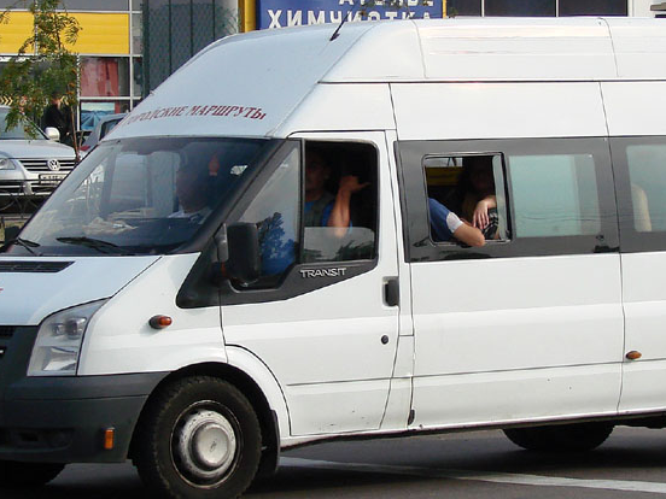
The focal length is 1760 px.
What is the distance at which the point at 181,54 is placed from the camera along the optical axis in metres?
15.4

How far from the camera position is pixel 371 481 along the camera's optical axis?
9668mm

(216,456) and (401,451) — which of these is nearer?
(216,456)

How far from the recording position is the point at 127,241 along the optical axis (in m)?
8.72

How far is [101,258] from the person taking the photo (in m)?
8.59

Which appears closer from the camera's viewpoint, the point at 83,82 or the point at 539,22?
the point at 539,22

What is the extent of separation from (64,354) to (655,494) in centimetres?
304

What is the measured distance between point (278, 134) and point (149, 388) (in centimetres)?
146

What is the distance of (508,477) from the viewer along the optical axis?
975cm

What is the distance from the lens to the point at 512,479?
9696mm

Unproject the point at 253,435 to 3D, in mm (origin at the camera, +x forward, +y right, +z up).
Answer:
(8652, -384, -908)

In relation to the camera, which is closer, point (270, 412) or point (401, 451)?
point (270, 412)

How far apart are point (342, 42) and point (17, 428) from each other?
2.56 m

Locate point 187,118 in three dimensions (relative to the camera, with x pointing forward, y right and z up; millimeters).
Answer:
(9326, -769, 693)

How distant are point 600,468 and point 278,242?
8.46 ft

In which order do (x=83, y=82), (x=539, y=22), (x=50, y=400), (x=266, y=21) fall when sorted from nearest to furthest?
(x=50, y=400), (x=539, y=22), (x=266, y=21), (x=83, y=82)

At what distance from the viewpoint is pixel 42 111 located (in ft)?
67.8

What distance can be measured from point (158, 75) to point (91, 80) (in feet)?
90.7

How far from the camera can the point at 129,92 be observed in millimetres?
43444

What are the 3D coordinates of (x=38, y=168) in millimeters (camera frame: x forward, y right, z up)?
(24961, -4156, 1152)

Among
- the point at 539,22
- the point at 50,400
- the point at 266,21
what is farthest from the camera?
the point at 266,21

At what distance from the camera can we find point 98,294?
8.31 meters

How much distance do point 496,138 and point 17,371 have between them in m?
2.81
